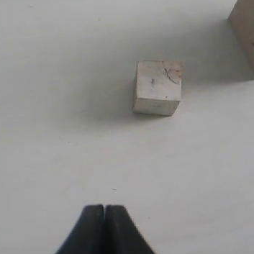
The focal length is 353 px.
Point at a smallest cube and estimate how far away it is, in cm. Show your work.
Location: (157, 88)
Endpoints: (156, 114), (158, 60)
Size in pixels = √((158 - 156)² + (114 - 60)²) = 54 px
Physical size ≈ 5.1 cm
Depth = focal length · physical size / size in pixels = 353 · 5.1 / 54 = 33.3 cm
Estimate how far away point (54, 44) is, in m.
0.377
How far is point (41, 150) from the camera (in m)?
0.341
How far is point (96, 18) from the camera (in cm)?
38.7
